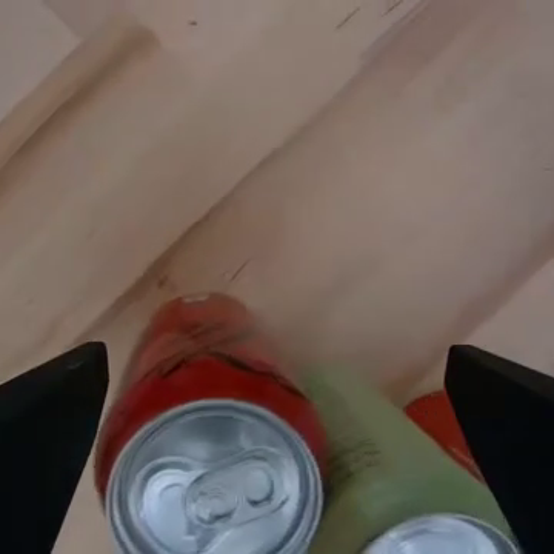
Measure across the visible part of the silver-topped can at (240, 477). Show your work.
True size ≈ 5.3 cm
Edges: (111, 477), (319, 477)
Size in the image = 319 - 111 = 208 px
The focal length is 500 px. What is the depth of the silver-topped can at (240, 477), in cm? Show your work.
Depth = focal length * true size / size in the image = 500 * 5.3 / 208 = 12.7 cm
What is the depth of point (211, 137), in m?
0.233
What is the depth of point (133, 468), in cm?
12.3
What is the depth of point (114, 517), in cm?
12.5
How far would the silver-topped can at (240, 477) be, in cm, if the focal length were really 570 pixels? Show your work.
Depth = focal length * true size / size in the image = 570 * 5.3 / 208 = 14.5 cm
